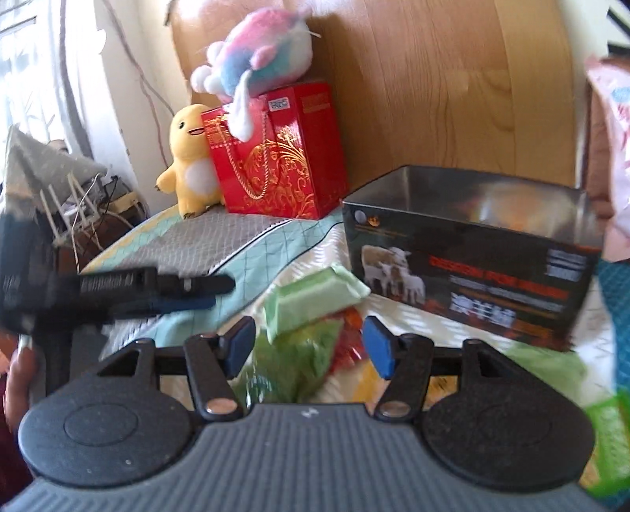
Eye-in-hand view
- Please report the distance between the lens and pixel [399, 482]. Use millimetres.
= 36
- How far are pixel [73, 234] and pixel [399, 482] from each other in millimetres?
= 835
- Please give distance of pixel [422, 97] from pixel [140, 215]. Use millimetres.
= 722
